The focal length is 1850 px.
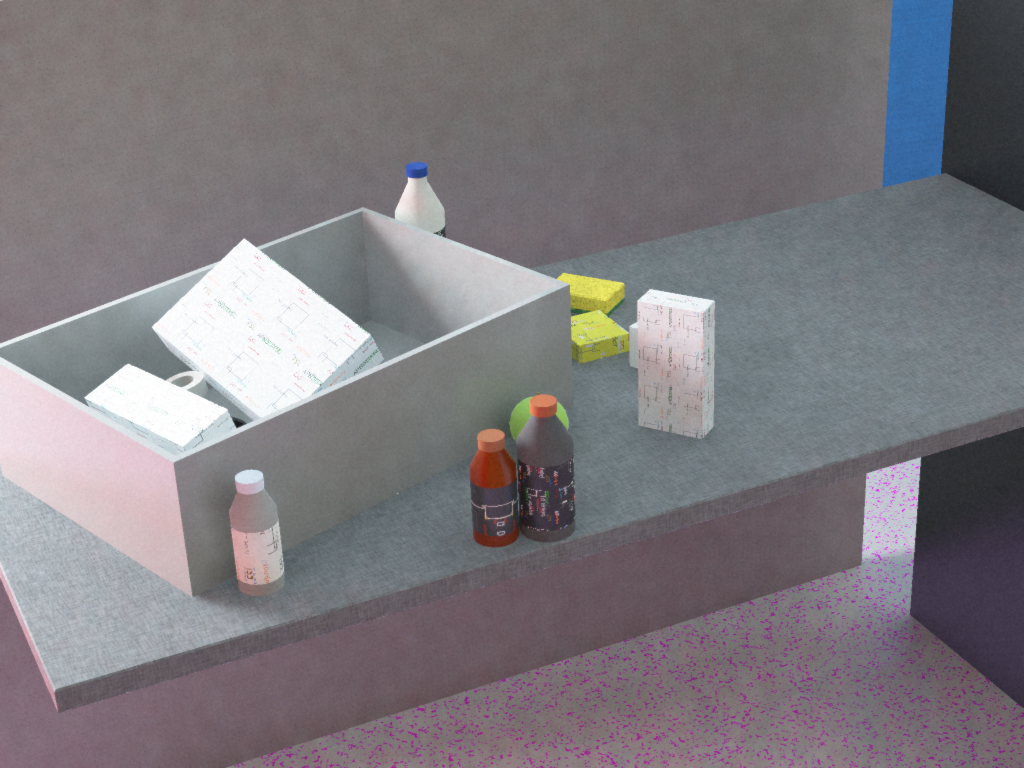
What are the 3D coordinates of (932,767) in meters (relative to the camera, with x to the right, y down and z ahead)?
(0.701, 0.639, 3.082)

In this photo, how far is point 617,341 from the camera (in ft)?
8.208

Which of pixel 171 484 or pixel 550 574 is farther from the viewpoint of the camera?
pixel 550 574

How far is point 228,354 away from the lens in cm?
224.3

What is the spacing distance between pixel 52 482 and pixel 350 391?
385 mm

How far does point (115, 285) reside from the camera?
106.82 inches

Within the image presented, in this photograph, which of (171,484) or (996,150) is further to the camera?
(996,150)

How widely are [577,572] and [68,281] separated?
1109mm

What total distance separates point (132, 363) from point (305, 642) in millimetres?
904

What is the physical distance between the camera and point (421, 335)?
2.558 m

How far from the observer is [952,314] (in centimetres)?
258.0

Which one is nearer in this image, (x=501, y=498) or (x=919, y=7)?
(x=501, y=498)

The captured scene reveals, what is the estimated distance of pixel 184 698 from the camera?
10.043ft

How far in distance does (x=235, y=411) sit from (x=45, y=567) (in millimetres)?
394

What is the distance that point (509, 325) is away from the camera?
2.253m

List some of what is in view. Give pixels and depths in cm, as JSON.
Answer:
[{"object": "box", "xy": [597, 337], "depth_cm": 249.7}]

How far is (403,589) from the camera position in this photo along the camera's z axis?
2022 mm

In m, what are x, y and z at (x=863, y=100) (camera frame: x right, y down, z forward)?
(0.604, -0.487, 3.175)
